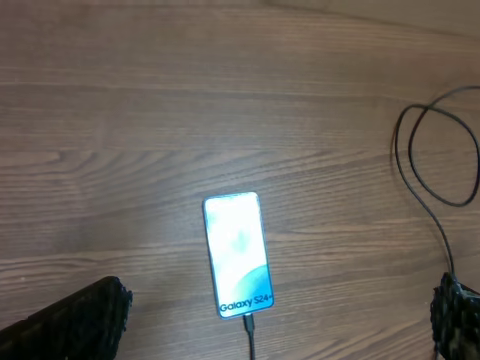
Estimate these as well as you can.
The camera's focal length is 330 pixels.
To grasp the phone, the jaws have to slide left.
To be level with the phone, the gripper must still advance 26.4cm.
